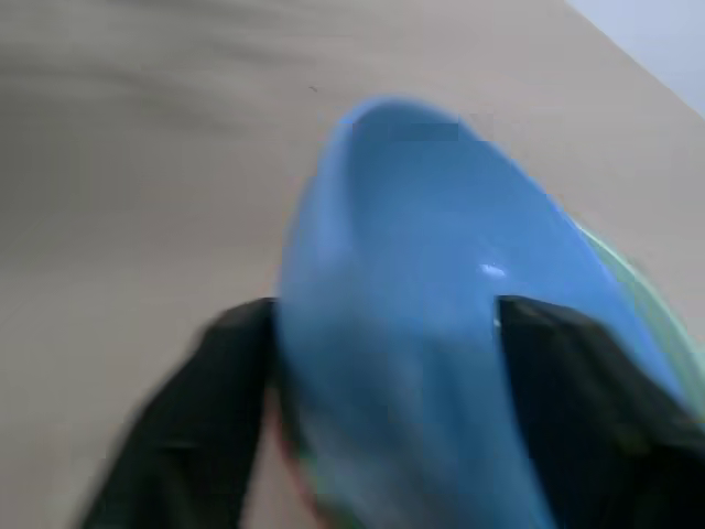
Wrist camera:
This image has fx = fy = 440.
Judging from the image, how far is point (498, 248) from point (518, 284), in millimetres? 15 millimetres or so.
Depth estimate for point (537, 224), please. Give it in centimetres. Looks like 16.9 centimetres.
